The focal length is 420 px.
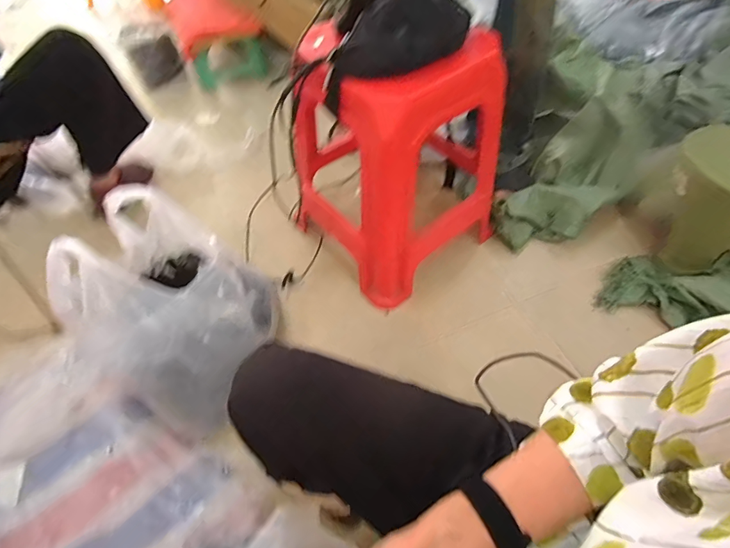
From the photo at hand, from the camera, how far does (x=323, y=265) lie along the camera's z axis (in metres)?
1.035

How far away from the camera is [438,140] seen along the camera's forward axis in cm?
107.5

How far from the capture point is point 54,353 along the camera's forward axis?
92.0cm

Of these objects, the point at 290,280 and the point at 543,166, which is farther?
the point at 543,166

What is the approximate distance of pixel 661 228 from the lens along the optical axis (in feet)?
3.765

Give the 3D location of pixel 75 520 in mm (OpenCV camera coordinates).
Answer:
(-503, 427, 729)

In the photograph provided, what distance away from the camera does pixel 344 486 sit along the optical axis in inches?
15.78

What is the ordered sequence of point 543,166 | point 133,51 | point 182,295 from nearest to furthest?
1. point 182,295
2. point 543,166
3. point 133,51

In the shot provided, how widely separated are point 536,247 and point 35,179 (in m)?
1.361

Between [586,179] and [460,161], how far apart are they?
0.368 metres

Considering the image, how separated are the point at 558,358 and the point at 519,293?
174 mm

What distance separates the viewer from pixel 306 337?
3.048 feet

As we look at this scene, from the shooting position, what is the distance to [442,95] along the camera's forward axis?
0.688 metres

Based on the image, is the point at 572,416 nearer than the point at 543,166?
Yes

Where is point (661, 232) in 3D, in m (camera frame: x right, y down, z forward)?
(0.810, -0.113, 1.148)

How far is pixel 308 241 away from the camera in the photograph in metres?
1.169

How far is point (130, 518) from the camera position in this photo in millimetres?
736

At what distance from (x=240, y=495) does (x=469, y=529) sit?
1.949ft

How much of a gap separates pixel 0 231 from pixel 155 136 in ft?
1.632

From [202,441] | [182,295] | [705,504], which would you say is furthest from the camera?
[202,441]

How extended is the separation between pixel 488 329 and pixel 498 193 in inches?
13.64

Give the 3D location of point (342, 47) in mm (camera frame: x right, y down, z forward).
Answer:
(-36, -371, 689)

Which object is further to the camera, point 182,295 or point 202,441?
point 202,441
